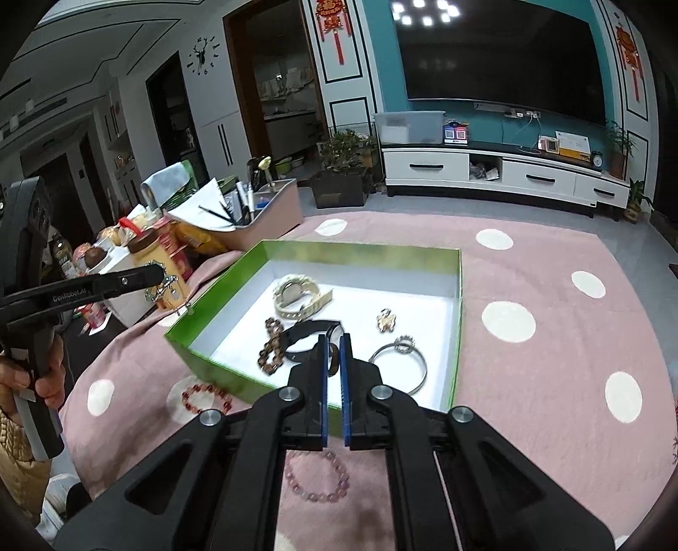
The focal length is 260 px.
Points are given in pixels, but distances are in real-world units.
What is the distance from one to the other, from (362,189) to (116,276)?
5.622ft

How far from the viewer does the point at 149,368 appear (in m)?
0.285

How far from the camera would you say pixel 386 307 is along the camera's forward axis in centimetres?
31.8

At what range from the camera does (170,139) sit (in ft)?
9.595

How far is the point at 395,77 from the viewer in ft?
4.958

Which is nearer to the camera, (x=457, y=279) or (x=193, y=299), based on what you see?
(x=457, y=279)

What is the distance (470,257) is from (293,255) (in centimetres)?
27.3

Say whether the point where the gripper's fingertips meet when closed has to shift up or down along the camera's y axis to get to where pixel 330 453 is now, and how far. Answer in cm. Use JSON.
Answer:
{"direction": "down", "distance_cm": 11.3}

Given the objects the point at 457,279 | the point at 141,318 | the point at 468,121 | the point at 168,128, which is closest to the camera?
the point at 457,279

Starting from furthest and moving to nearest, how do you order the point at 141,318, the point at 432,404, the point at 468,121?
the point at 468,121 > the point at 141,318 > the point at 432,404

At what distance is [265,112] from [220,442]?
13.359 ft

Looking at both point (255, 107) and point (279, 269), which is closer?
point (279, 269)

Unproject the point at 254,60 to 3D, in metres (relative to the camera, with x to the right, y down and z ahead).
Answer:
(-1.326, -3.531, 3.055)

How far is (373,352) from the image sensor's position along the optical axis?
0.871 feet

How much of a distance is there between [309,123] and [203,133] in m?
1.646

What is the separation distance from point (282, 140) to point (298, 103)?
110.9cm

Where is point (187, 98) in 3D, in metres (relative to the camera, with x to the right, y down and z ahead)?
(-1.751, -2.097, 2.181)

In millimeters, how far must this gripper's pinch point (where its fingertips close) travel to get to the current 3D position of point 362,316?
187

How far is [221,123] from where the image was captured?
2291mm

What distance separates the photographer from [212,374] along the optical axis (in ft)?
0.722

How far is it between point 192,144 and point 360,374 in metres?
4.588

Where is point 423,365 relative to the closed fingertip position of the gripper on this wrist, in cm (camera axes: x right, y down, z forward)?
(8.6, 5.4, 11.0)

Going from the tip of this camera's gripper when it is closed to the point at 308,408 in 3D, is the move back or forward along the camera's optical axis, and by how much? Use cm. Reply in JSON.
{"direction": "back", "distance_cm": 5.4}

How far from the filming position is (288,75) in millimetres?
3149

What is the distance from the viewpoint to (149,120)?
2456mm

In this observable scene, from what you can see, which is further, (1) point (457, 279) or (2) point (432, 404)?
(1) point (457, 279)

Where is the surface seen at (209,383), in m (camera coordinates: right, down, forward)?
(-0.146, 0.126, 0.258)
